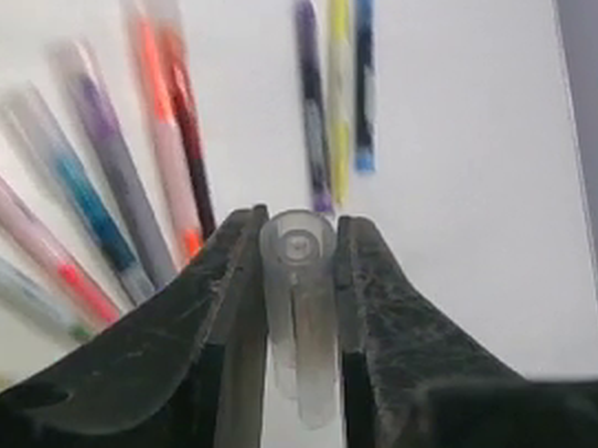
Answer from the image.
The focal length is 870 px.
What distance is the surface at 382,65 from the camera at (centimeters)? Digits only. 50.6
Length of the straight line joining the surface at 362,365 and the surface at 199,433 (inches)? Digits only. 0.6
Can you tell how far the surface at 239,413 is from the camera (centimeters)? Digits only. 10.5
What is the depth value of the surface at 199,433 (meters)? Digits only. 0.079
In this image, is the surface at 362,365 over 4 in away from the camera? No.
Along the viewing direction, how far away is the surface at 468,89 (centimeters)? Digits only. 59.0
